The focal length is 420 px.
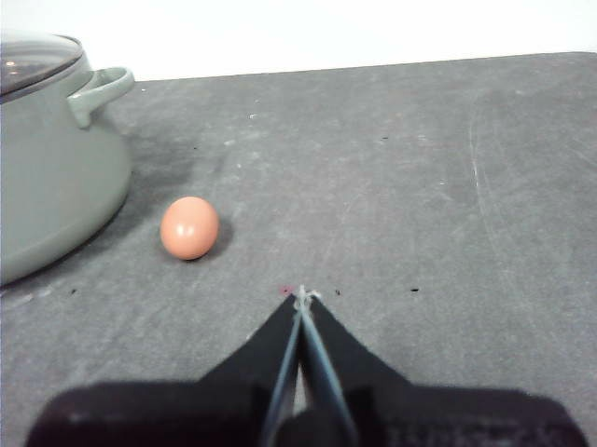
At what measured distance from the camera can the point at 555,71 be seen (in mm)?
609

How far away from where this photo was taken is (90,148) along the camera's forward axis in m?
0.321

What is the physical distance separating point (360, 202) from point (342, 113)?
21.2 centimetres

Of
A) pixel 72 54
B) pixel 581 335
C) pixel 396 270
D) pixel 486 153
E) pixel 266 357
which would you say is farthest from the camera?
pixel 486 153

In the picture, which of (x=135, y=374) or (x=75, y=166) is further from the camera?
(x=75, y=166)

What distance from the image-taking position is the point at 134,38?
0.704 metres

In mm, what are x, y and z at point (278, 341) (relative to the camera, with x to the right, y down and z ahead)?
(-6, 27, 96)

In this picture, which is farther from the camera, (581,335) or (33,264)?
(33,264)

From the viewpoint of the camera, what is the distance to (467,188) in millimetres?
380

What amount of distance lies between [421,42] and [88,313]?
24.80 inches

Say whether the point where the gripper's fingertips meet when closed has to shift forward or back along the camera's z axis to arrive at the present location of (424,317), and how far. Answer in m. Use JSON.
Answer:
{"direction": "forward", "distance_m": 0.132}

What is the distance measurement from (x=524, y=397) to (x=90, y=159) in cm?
33.5

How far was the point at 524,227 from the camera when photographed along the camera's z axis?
12.96 inches

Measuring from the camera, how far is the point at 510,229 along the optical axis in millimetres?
329

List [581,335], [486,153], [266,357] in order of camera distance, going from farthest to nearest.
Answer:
[486,153] → [581,335] → [266,357]

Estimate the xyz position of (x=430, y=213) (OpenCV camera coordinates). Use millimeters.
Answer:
(105, -7, 354)

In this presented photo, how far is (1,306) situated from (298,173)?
0.886 ft

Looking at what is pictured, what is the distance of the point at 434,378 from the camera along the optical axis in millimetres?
232

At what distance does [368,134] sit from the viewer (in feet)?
1.604

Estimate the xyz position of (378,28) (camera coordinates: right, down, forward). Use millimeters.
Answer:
(116, -313, 680)

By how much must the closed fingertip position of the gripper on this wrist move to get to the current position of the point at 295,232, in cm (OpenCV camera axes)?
(-0.9, -1.7, 21.5)

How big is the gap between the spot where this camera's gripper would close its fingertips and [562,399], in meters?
0.169

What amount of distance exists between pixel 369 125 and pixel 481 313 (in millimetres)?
304

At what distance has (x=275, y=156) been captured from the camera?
0.463 metres

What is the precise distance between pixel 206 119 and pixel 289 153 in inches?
6.46

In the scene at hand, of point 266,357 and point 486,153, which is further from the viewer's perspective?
point 486,153

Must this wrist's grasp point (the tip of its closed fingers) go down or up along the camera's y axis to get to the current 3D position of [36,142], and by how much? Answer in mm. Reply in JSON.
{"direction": "up", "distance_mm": 79}
